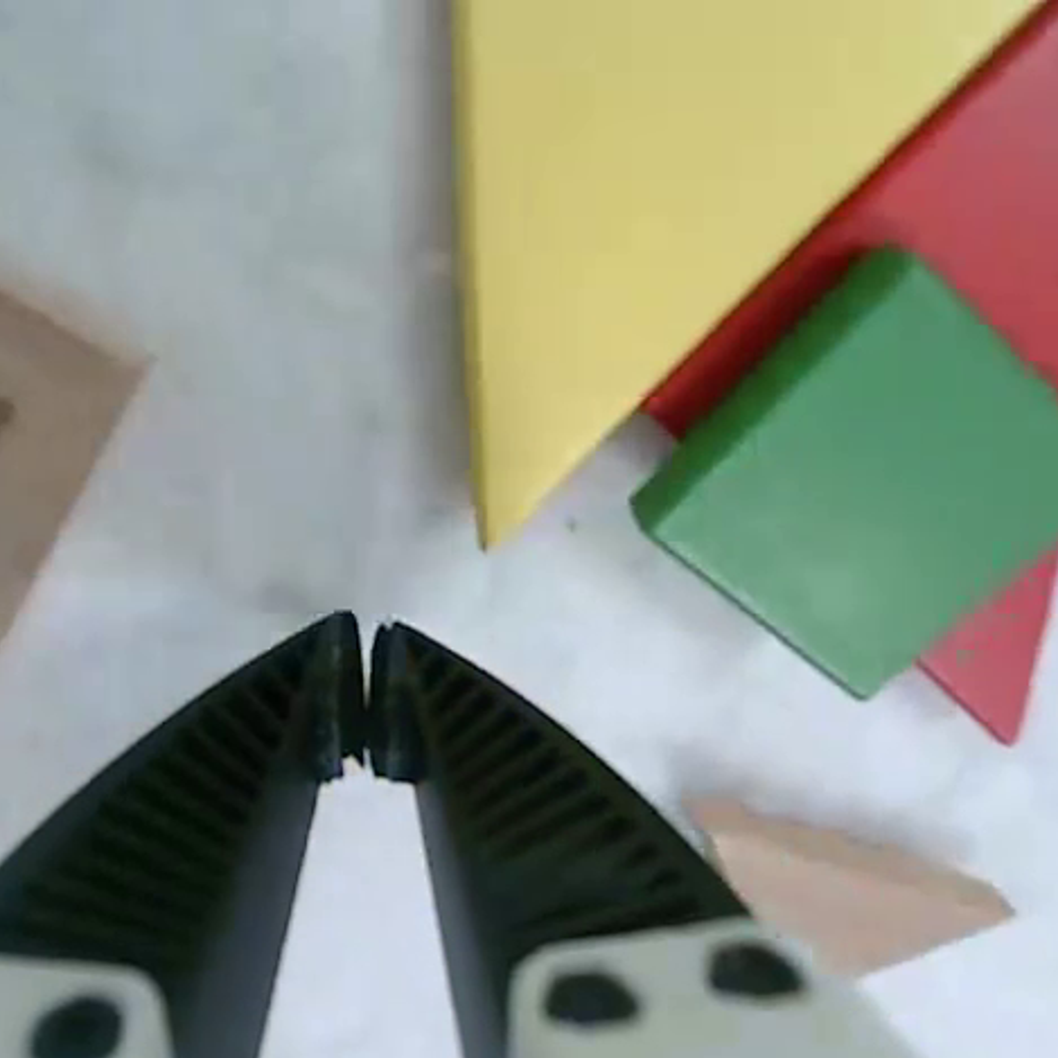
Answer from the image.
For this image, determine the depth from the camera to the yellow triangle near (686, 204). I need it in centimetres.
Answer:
12.2 cm, roughly.
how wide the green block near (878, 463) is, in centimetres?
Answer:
Something like 4.2 cm.
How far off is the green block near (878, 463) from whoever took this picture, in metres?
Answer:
0.122 m or so.
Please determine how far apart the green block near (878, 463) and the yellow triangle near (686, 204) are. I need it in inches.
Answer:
It comes to 1.5 in.
